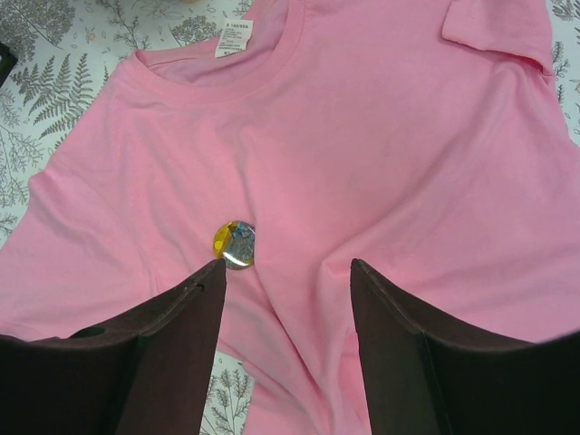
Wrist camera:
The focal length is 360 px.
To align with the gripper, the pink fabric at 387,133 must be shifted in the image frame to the left.
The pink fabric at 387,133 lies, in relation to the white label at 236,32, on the right side of it in the image.
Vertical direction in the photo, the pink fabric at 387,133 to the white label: up.
